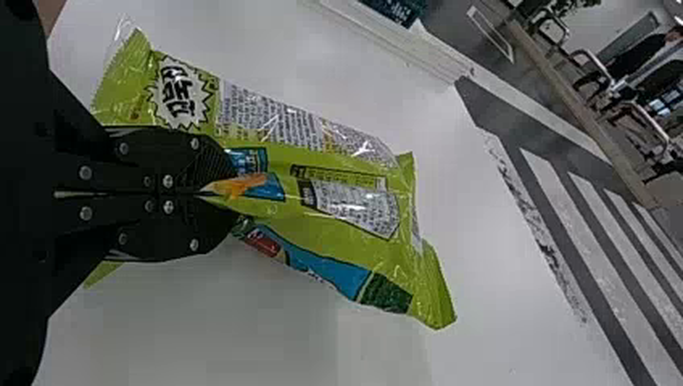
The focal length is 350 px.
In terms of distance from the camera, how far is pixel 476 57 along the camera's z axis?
4.246m

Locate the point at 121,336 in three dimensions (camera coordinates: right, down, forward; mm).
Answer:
(-116, 75, 179)

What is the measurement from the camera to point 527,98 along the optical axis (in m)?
4.591

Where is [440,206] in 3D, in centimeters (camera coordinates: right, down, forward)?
(11.3, 1.8, 42.4)

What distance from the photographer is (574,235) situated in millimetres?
2808

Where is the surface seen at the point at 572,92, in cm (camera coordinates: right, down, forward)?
(412.5, -181.6, 634.6)

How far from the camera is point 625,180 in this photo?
17.246 ft

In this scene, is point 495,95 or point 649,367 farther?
point 495,95

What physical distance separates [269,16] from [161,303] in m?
0.386

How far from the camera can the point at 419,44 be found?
2.073ft

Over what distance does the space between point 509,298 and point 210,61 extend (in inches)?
16.07

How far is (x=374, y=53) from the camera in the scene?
579mm

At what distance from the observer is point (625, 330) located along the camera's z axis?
235.6 centimetres

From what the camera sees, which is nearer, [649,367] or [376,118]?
[376,118]

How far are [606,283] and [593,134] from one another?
13.895 feet

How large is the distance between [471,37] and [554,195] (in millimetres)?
2680

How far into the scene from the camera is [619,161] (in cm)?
549.5

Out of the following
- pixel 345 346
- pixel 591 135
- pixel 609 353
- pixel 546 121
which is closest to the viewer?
pixel 345 346

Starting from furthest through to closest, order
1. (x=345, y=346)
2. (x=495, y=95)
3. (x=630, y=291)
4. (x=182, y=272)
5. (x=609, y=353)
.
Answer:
(x=495, y=95) → (x=630, y=291) → (x=609, y=353) → (x=345, y=346) → (x=182, y=272)

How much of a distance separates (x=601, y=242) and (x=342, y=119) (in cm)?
355.1

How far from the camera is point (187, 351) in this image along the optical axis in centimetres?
19.2

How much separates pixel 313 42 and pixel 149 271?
0.379 m

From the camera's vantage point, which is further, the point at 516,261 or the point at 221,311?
the point at 516,261
